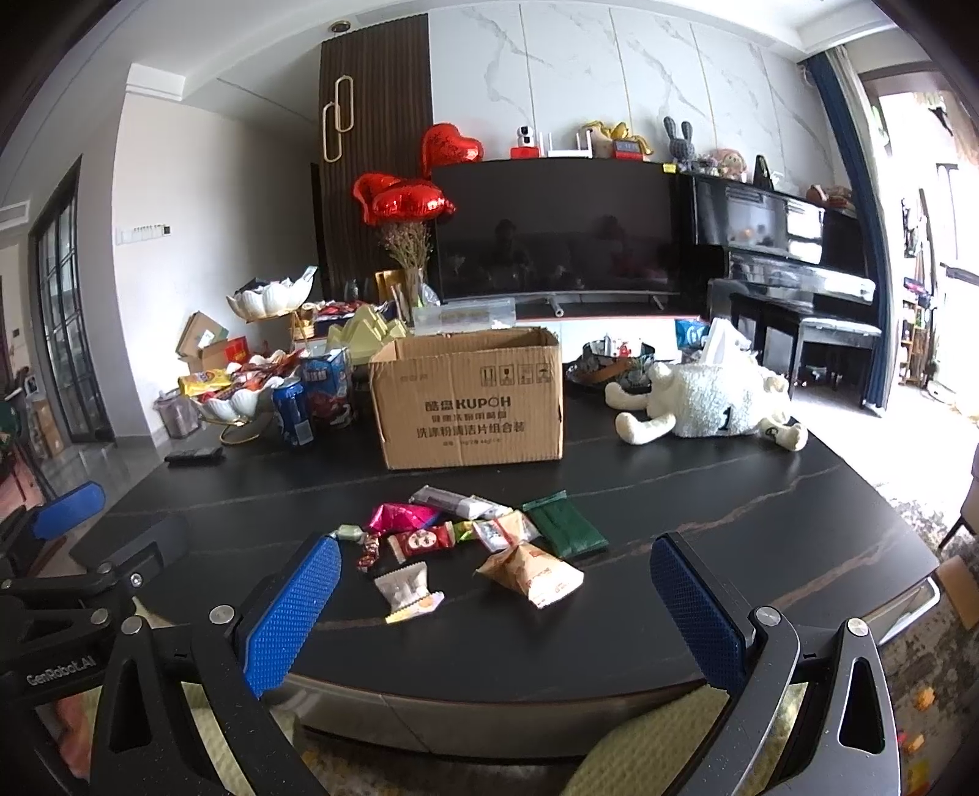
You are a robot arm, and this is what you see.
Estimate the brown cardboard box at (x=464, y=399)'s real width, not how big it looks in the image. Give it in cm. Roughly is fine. Close to 23 centimeters.
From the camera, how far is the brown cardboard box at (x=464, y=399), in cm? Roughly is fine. 45 centimeters or so.
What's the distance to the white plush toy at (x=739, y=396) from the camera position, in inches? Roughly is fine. Around 19 inches.
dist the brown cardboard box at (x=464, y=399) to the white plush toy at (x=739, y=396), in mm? They're about 400 millimeters apart.
